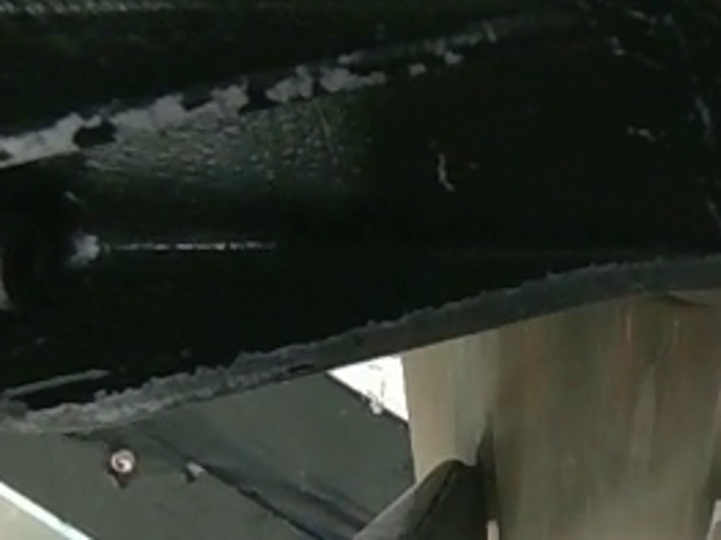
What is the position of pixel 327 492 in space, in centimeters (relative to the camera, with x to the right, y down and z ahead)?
(-1.0, 7.9, 42.7)

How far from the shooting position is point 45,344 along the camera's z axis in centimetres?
9.1

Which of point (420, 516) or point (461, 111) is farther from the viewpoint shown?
point (420, 516)

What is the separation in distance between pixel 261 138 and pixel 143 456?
0.383 metres

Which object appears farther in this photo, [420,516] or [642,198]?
[420,516]

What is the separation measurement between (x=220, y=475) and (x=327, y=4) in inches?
15.03

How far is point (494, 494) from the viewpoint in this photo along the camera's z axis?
5.51 inches

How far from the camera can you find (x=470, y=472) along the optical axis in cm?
13.4

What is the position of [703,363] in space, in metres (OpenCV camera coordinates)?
(0.035, 0.009, 0.117)

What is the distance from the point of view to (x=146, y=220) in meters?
0.093

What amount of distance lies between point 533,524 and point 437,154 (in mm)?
69

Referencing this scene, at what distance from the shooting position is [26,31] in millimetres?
79

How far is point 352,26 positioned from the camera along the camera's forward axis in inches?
2.97

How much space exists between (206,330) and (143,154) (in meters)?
0.013

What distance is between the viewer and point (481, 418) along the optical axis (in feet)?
0.439

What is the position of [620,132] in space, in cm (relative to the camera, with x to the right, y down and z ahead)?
(1.8, -0.9, 8.0)

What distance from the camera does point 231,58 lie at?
0.076 meters

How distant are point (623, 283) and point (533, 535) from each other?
61 mm

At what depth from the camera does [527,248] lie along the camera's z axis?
8.9cm

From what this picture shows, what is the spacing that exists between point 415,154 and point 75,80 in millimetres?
22
